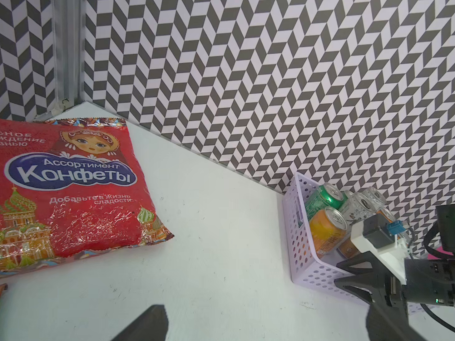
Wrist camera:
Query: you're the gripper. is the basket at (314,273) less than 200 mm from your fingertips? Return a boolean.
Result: False
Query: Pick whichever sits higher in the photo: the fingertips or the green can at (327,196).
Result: The green can at (327,196)
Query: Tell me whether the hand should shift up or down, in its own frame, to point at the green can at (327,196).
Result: Down
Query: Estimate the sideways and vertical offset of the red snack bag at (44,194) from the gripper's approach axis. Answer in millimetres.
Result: Left: 251 mm, down: 26 mm
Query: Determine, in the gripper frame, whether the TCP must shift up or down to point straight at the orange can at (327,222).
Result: Down
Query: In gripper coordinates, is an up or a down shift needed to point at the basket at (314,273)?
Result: Down
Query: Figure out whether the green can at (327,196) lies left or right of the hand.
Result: Right
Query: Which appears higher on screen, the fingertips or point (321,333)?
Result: The fingertips
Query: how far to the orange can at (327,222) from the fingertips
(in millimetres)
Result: 327 mm
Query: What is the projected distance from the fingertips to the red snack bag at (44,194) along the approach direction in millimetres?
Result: 155 mm
